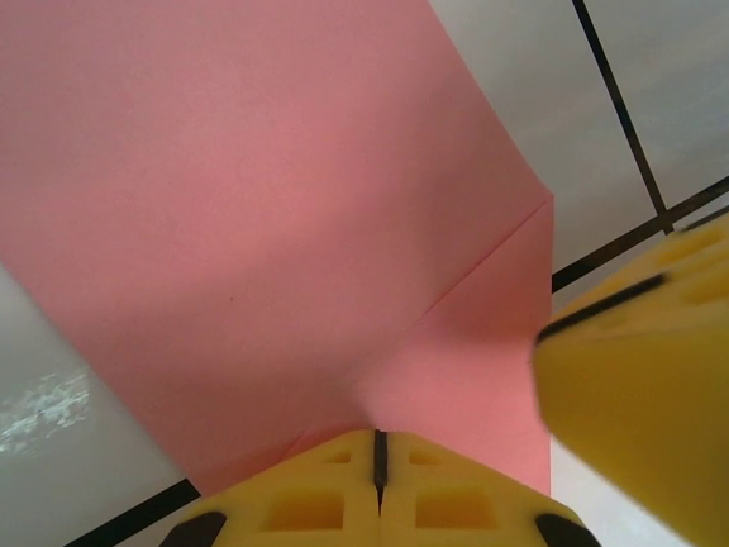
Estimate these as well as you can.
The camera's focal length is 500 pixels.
[request] the depth at the surface at (x=513, y=377)? Answer in cm. Digits only.
[reply] 11.2
[request] Quick check: how far is the surface at (x=433, y=150) from the surface at (x=517, y=470)? Answer in cm. Digits only.
[reply] 7.4
[request] Tell me the distance between the camera and the surface at (x=451, y=31). Answer in cm. Digits only.
[reply] 11.4
[request] Estimate the camera's range to the surface at (x=517, y=470). Answer in cm. Digits only.
[reply] 11.1
[request] Who's farther from the camera here, the surface at (x=722, y=46) or the surface at (x=523, y=423)?
[reply] surface at (x=722, y=46)
